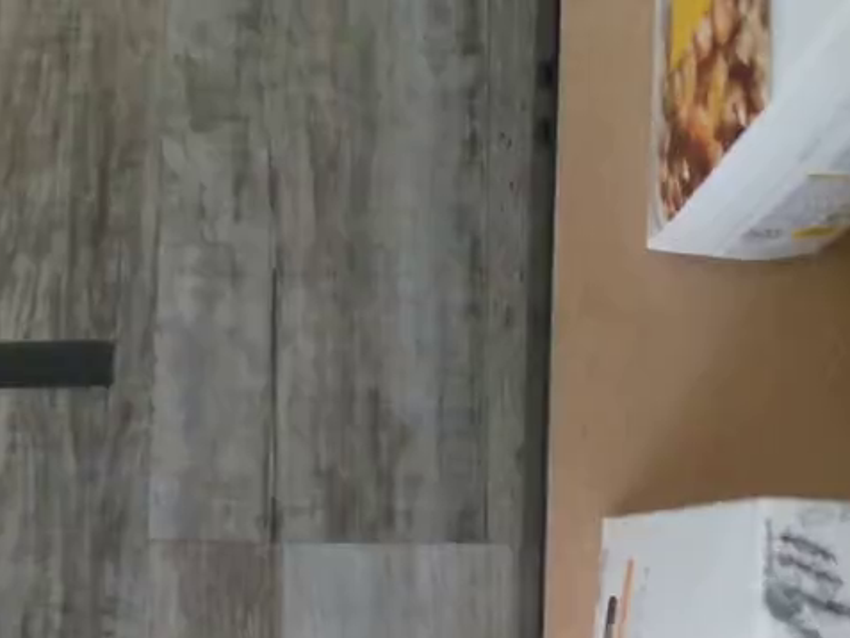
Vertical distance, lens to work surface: 36.2 centimeters
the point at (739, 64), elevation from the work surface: 11.2 centimeters
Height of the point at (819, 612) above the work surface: 18.4 centimeters
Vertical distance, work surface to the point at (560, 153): 0.0 centimeters
